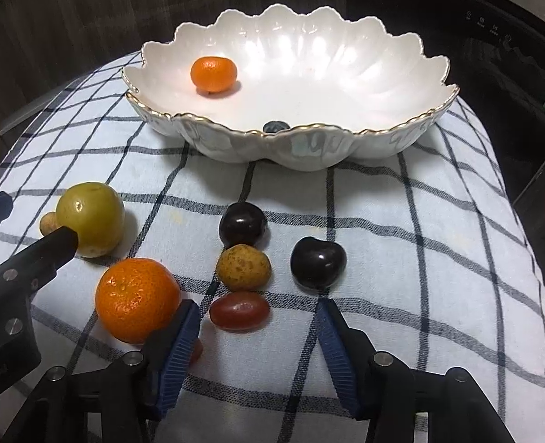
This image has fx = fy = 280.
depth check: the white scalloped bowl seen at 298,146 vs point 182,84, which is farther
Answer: Probably point 182,84.
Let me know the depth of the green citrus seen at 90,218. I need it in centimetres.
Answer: Depth: 13.3cm.
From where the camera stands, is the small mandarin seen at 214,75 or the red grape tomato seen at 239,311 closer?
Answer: Going with the red grape tomato.
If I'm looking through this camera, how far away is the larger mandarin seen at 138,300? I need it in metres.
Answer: 0.110m, roughly.
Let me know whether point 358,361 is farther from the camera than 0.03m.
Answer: Yes
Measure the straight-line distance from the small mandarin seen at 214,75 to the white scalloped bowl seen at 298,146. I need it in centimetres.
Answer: It comes to 15.5cm.
